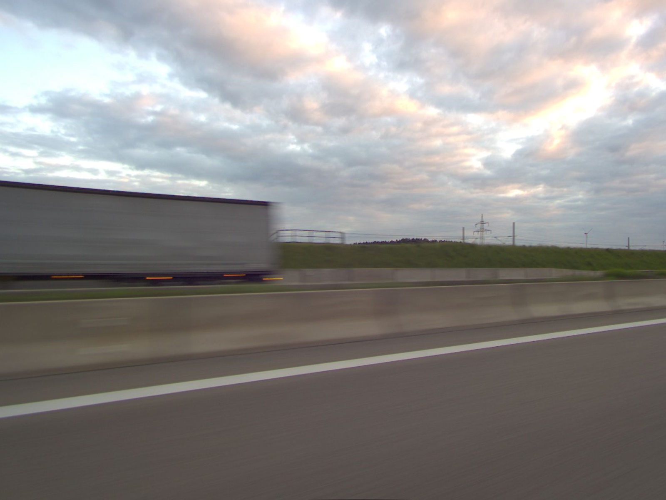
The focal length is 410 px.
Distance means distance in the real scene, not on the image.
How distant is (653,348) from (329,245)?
27953mm

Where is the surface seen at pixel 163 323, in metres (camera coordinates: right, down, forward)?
(-2.27, 0.95, 5.69)

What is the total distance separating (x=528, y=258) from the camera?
41.6 meters

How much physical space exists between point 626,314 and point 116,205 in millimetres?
16873

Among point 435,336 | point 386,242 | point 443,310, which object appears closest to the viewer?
point 435,336

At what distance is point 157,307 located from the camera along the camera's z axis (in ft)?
18.6

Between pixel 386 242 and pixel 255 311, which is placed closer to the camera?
pixel 255 311

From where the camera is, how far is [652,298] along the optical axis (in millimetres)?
11135

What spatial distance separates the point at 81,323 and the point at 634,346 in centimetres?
805

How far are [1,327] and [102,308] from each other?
987 millimetres

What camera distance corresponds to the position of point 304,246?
63.1 feet

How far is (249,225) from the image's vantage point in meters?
18.2

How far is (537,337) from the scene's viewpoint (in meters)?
6.88

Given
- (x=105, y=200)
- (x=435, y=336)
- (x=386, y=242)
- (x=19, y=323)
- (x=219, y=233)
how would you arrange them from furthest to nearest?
(x=386, y=242) > (x=219, y=233) > (x=105, y=200) > (x=435, y=336) > (x=19, y=323)

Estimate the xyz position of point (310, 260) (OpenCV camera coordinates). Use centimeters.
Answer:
(-103, 46, 1941)

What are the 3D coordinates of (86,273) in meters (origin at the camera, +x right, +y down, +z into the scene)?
(-9.13, 0.84, 15.96)

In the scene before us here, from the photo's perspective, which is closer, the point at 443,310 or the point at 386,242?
the point at 443,310

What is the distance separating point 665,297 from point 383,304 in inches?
388

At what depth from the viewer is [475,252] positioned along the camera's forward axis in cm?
3993

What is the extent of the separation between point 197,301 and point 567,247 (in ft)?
171

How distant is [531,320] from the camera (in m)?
8.52

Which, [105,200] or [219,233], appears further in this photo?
[219,233]

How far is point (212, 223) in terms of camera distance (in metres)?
17.5
